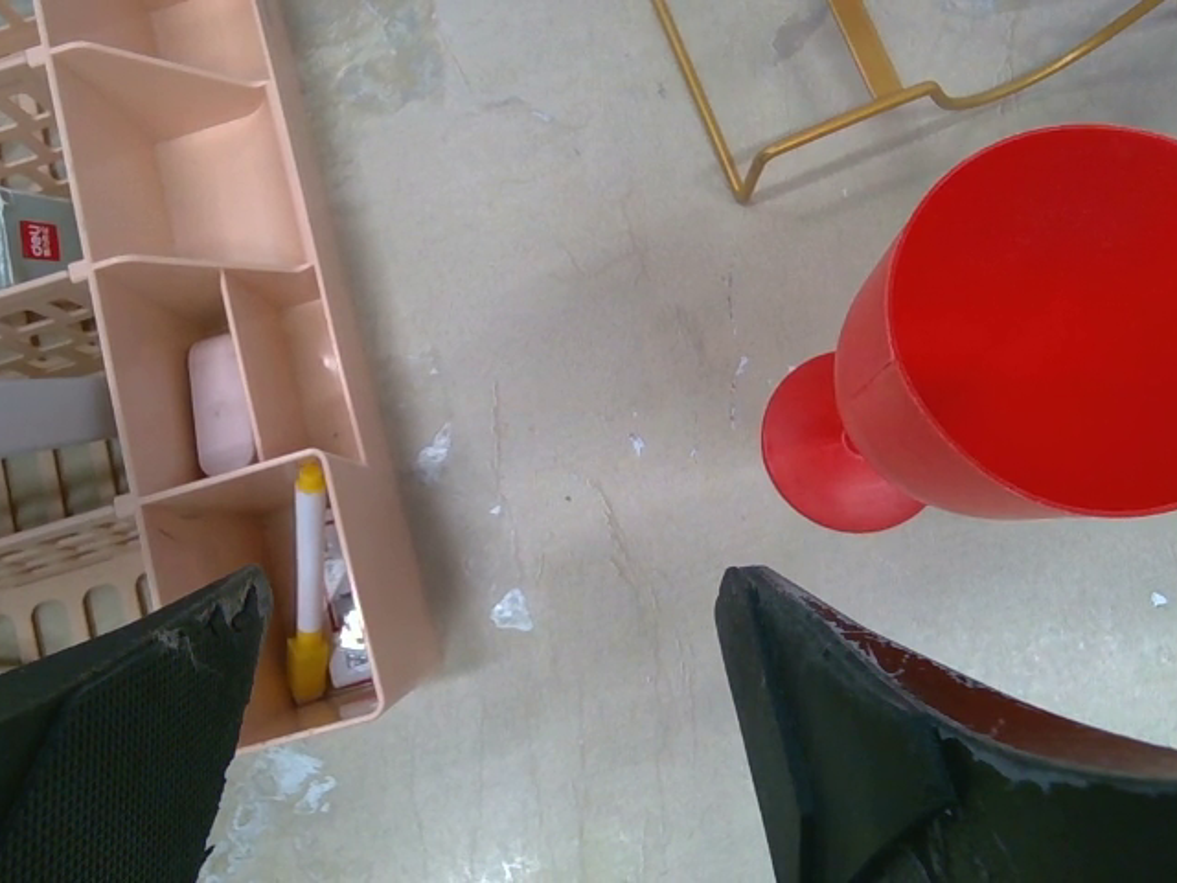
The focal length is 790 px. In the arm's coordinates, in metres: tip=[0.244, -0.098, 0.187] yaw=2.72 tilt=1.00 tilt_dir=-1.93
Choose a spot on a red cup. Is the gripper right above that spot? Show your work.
Red cup: pixel (1067, 372)
Spot straight below the gripper: (565, 581)
Offset right in the picture ≈ 0.146 m
Offset up in the picture ≈ 0.058 m
Picture right, in the arm's axes = (cos(yaw), sin(yaw)) = (cos(2.72), sin(2.72)) = (-0.912, 0.409)
Picture up, in the arm's axes = (-sin(yaw), cos(yaw)) = (-0.409, -0.912)
Move = offset right × picture right + offset up × picture up = 0.146 × (-0.912, 0.409) + 0.058 × (-0.409, -0.912) = (-0.157, 0.007) m
New position = tip + move = (0.244, -0.098) + (-0.157, 0.007) = (0.087, -0.091) m
Distance to move = √((-0.157)² + 0.007²) = 0.157 m
Lined up (within 0.02 m)? 0.157 ≥ 0.02, so no
